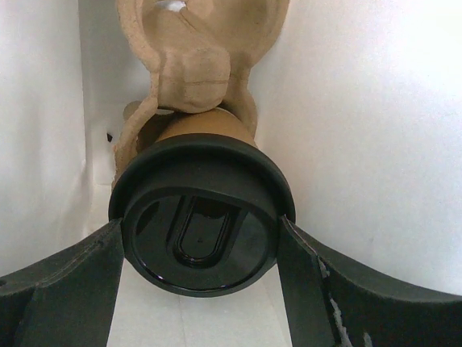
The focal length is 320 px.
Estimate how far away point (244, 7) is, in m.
0.186
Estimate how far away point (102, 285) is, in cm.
11.3
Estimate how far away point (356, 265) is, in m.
0.090
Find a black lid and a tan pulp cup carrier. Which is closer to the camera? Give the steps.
Black lid: pixel (201, 199), depth ≈ 13.3 cm
Tan pulp cup carrier: pixel (228, 15), depth ≈ 18.8 cm
Comparison: 13.3 < 18.8
Answer: black lid
